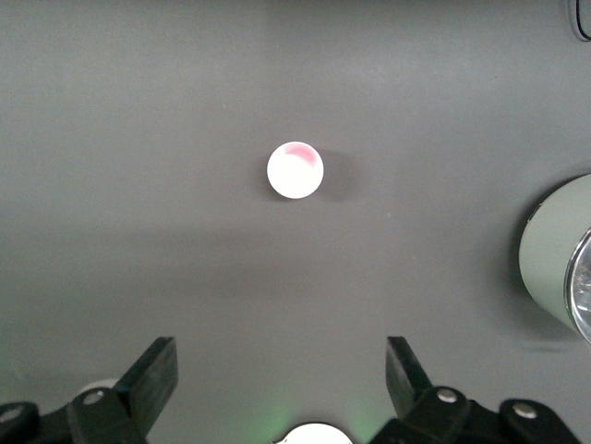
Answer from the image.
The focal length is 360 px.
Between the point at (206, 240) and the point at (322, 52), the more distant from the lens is the point at (206, 240).
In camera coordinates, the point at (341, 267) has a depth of 60.8 cm.
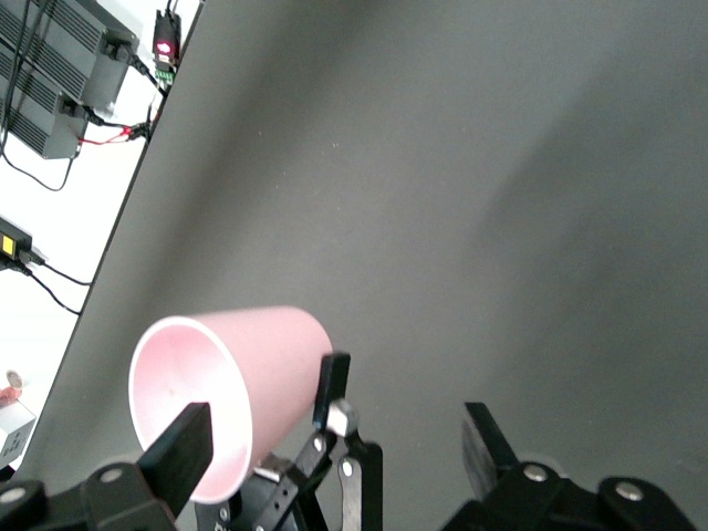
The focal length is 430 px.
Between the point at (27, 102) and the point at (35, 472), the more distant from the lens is the point at (35, 472).
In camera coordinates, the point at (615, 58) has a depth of 43.8 cm.
